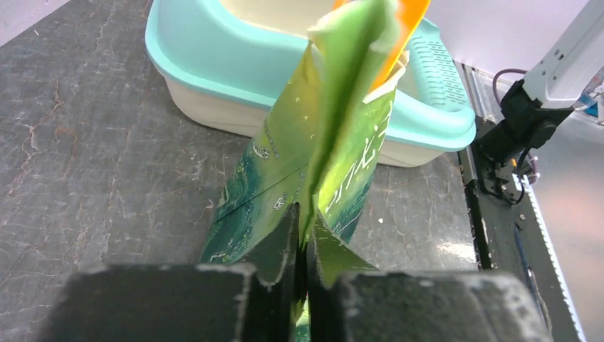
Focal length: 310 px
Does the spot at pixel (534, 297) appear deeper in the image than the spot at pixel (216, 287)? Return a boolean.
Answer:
true
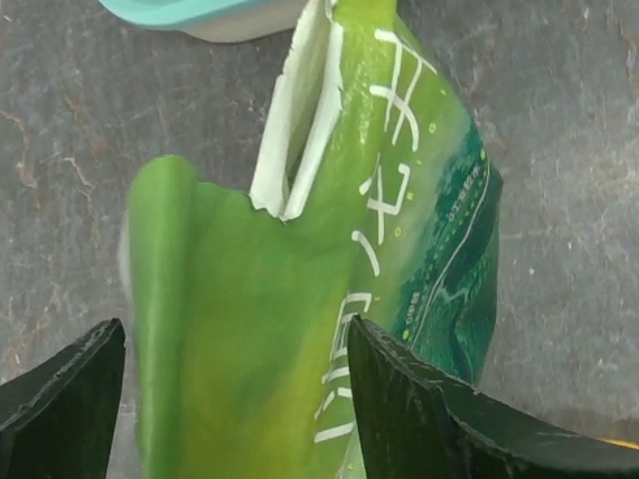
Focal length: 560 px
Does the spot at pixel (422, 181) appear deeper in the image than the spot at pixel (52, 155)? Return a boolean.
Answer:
false
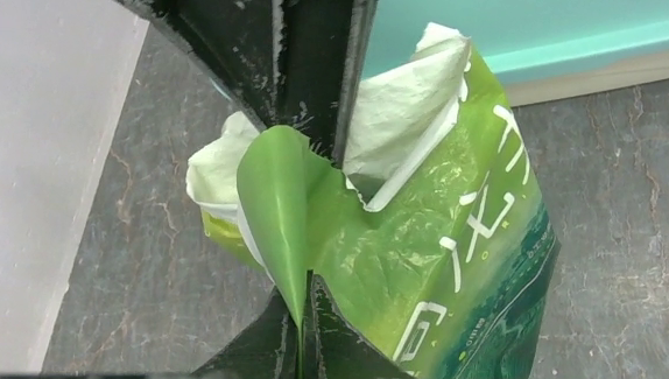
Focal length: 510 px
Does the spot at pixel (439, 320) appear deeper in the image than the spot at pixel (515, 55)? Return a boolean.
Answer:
false
